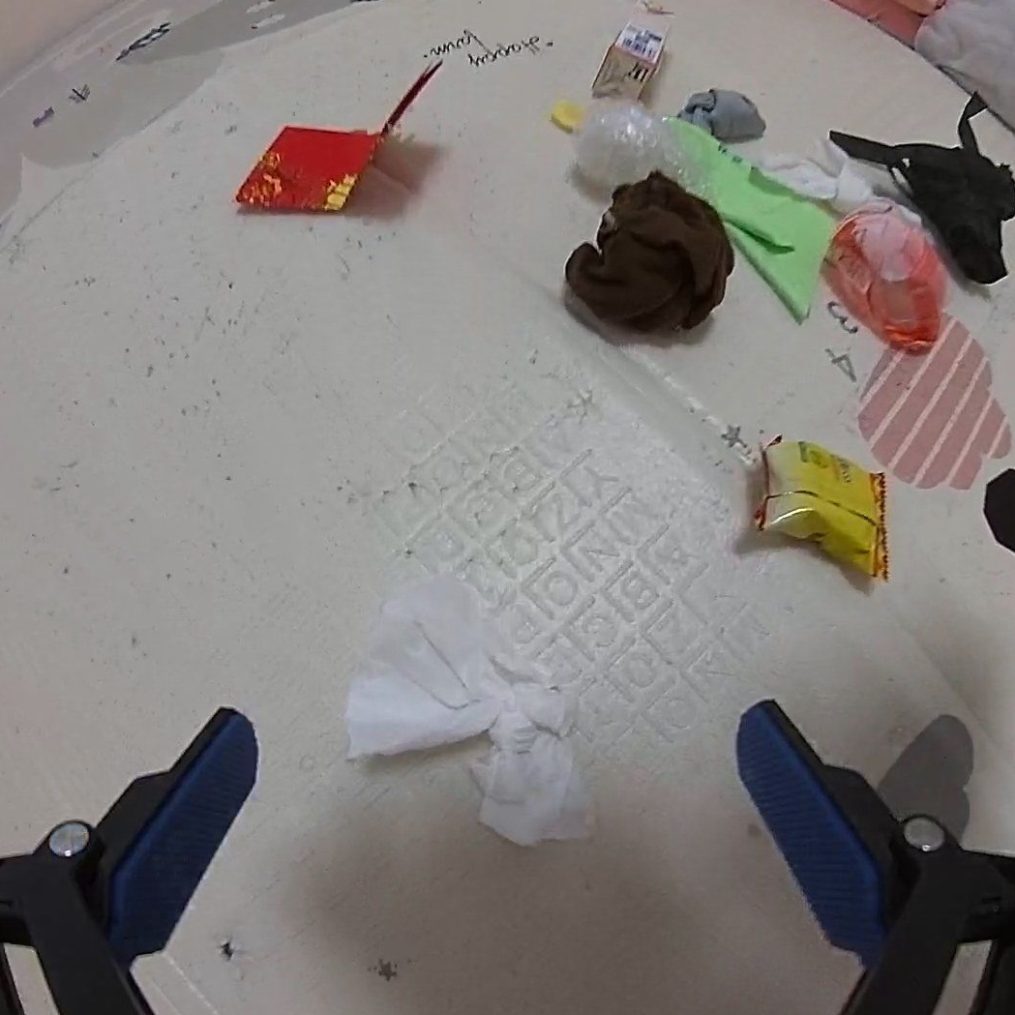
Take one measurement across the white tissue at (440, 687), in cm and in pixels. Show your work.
Real size ≈ 9.3 cm
Edge pixels: (367, 650), (572, 754)
Size in the image = sqrt((572 - 367)^2 + (754 - 650)^2) = 230 px
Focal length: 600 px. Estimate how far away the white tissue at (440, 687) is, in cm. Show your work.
Depth = focal length * real size / size in the image = 600 * 9.3 / 230 = 24.3 cm
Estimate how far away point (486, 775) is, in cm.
23.0
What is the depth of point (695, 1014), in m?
0.198
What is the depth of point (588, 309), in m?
0.297
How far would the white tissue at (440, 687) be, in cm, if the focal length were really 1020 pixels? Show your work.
Depth = focal length * real size / size in the image = 1020 * 9.3 / 230 = 41.2 cm
